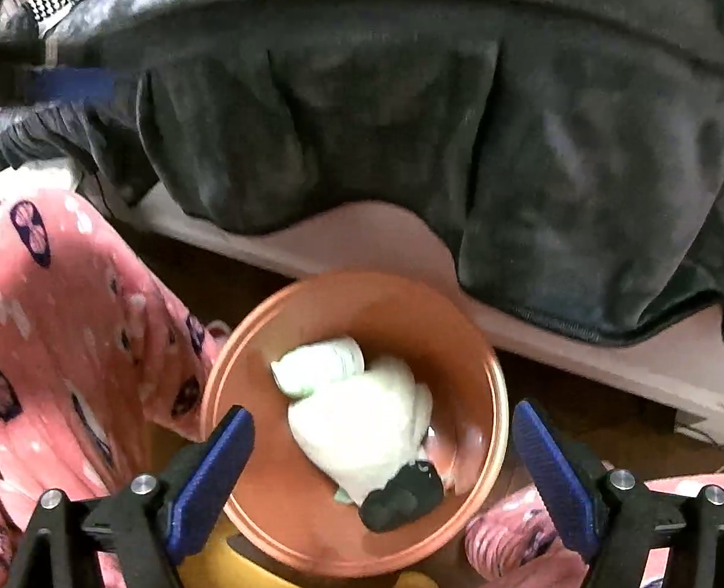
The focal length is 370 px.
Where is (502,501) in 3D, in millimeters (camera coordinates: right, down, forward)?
(153, 228, 337)

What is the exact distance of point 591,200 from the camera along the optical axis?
0.133m

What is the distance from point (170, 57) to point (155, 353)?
0.252 m

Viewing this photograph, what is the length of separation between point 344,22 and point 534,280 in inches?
6.09

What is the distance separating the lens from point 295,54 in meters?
0.143

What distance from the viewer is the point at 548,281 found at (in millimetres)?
174

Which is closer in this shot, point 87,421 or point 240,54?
point 240,54

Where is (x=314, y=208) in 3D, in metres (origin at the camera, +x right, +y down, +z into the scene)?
(-0.036, -0.064, 0.268)

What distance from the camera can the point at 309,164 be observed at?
227mm

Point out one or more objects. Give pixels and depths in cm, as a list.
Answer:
- orange plastic bin (465, 356): 28.6 cm
- dark grey plush blanket (501, 105): 12.2 cm
- soft white crumpled wad (363, 434): 30.9 cm
- pale green bottle (321, 368): 34.4 cm

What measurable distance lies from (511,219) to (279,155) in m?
0.141

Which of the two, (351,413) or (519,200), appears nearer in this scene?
(519,200)

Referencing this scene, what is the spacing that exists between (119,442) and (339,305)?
22.1cm

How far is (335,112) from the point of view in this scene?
177 millimetres

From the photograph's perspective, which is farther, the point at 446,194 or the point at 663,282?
the point at 446,194

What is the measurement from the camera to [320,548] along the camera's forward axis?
241 mm

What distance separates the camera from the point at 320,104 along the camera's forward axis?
0.173 metres

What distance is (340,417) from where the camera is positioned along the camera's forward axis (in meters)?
0.323
